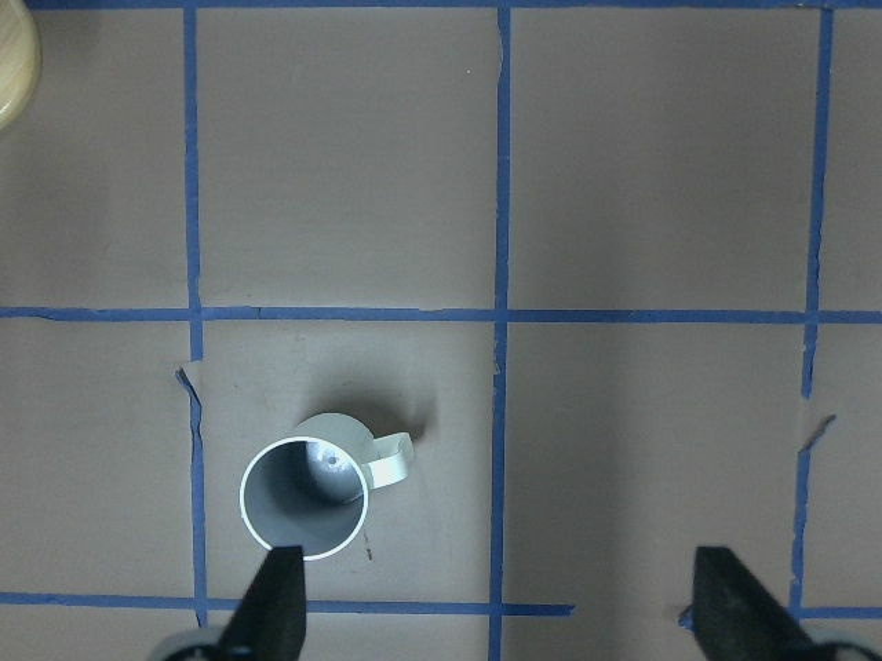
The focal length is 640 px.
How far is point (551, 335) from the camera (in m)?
0.501
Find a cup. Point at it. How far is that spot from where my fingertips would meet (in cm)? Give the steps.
Where the fingertips would meet: pixel (494, 562), depth ≈ 16.0 cm
Cup: pixel (305, 488), depth ≈ 50.8 cm
Ahead = object depth - fingertip depth = 50.8 - 16.0 = 34.8 cm
Right of the fingertips ≈ -12.3 cm
Down from the fingertips ≈ 6.6 cm
Distance = sqrt(ahead^2 + right^2 + down^2) = sqrt(34.8^2 + (-12.3)^2 + 6.6^2) = 37.5 cm
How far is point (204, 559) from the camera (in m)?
0.520
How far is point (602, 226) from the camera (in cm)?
49.4
